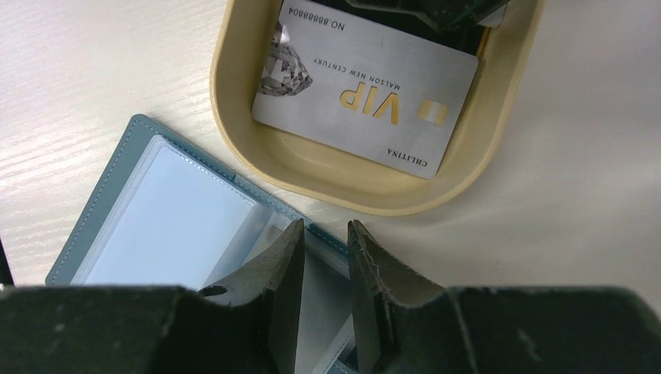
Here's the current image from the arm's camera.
Suppose the left side of the image were blacked out. Would the wallet at (178, 222) be hidden? yes
If someone said the camera shows the wallet at (178, 222) on the gripper's right, would you disagree or agree? disagree
